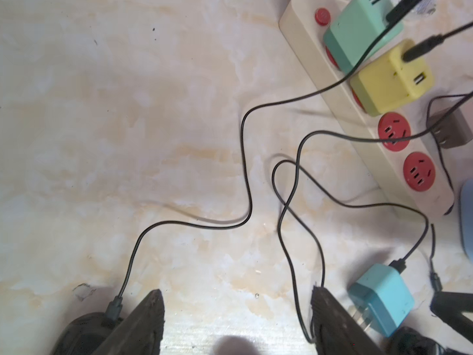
Q1. Looking down the gripper's axis, how far ahead of the tips is the plug at (x=359, y=24)?
A. 13.6 centimeters B. 48.7 centimeters C. 25.8 centimeters D. 7.2 centimeters
A1. A.

Q2. Distance between end-effector fingertips and the power strip?
A. 21.1 centimeters B. 43.5 centimeters C. 89.7 centimeters
A2. A.

Q3. For alignment with the plug at (x=359, y=24), would you move the gripper left or right?
A. right B. left
A3. A.

